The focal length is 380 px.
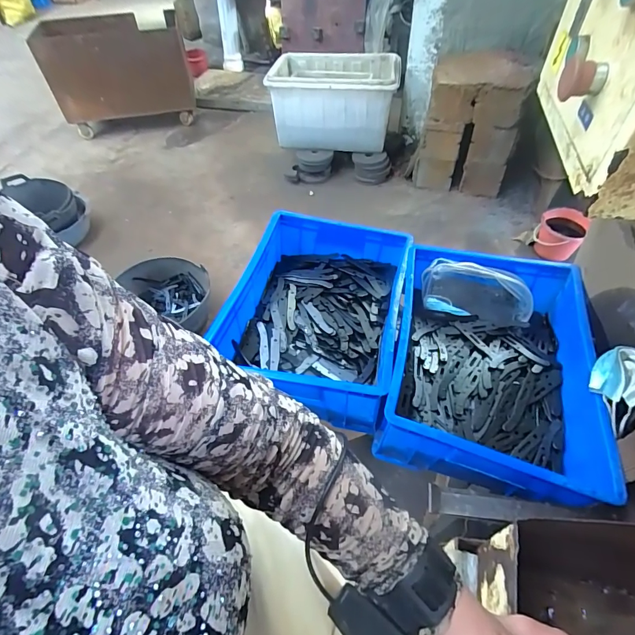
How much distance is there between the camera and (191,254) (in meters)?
1.864

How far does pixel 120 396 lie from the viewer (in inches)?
8.15

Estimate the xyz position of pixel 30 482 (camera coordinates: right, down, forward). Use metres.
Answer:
(-0.119, 0.068, 0.157)

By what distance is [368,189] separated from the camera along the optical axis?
226.3 centimetres

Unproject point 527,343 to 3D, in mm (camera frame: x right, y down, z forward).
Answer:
(388, 48, 701)

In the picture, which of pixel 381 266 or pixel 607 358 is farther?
pixel 381 266

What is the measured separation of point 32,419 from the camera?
162 millimetres

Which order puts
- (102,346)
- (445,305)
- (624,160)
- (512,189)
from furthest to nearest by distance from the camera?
(512,189)
(445,305)
(624,160)
(102,346)

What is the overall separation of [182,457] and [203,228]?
2.028 meters

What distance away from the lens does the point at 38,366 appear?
0.167 meters

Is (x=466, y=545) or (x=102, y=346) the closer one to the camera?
(x=102, y=346)

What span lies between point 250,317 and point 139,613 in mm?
594

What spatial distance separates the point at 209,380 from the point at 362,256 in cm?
65.3

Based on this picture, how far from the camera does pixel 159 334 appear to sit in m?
0.232

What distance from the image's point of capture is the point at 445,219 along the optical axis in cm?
212.9

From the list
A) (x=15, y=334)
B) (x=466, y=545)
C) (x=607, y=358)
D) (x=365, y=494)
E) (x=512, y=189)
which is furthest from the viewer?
(x=512, y=189)

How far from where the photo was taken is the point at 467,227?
216.8 centimetres

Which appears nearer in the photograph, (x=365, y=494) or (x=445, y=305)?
(x=365, y=494)

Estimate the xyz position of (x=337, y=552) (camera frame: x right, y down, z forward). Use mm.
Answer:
(15, 179, 289)

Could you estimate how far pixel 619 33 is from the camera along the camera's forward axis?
1.142 ft

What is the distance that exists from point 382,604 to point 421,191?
7.604 feet

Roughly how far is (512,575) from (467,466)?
0.595 feet

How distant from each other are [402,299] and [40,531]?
1.954 ft
